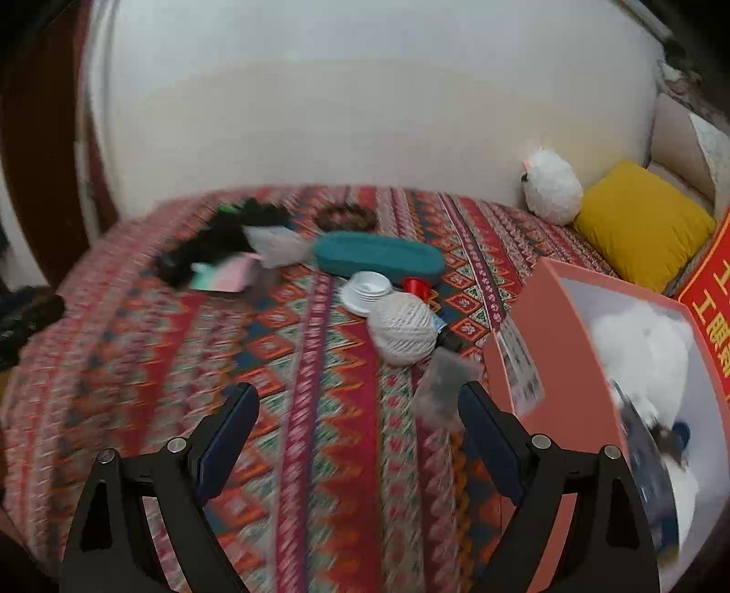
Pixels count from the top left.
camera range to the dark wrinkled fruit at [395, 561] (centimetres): Dark wrinkled fruit not found
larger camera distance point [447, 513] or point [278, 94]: point [278, 94]
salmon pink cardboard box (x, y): [543, 329]
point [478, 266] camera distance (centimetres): 37.2
